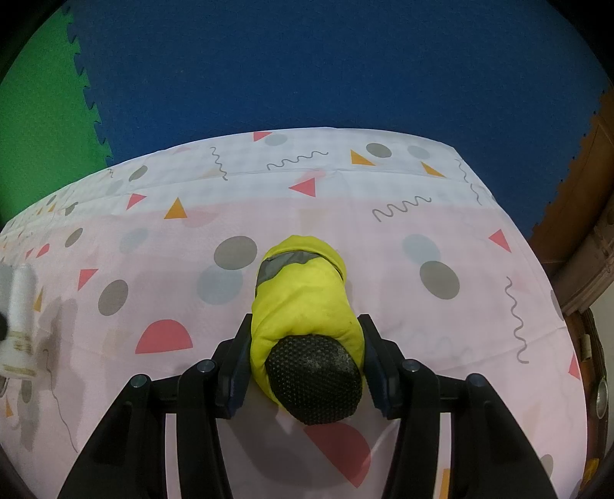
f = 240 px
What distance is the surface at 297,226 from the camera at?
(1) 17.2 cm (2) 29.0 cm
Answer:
1
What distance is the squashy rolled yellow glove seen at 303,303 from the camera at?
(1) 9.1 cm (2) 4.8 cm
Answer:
1
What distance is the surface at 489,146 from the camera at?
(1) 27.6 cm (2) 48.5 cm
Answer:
1
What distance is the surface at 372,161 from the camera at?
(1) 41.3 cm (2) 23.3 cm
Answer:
2
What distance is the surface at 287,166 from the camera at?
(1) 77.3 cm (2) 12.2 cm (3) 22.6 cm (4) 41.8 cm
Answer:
3
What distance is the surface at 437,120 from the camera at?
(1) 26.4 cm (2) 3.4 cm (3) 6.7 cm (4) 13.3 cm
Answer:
1
